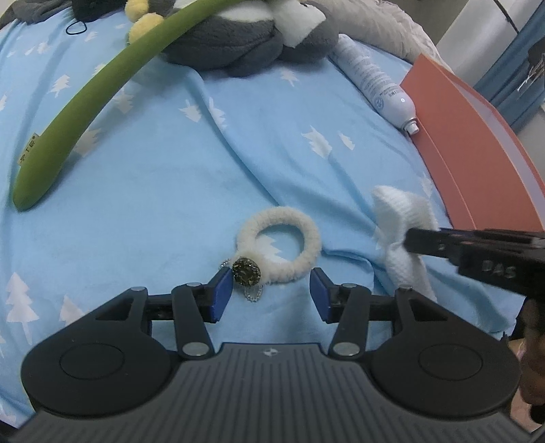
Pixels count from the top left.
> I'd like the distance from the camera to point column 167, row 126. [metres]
0.220 metres or so.
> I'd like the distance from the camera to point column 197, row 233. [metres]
0.181 metres or so.
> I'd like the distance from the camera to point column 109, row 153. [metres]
0.186 metres or so.
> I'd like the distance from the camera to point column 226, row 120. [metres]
0.235 metres or so.
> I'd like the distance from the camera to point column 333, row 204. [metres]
0.225 metres or so.
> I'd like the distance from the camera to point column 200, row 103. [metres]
0.244 metres or so.
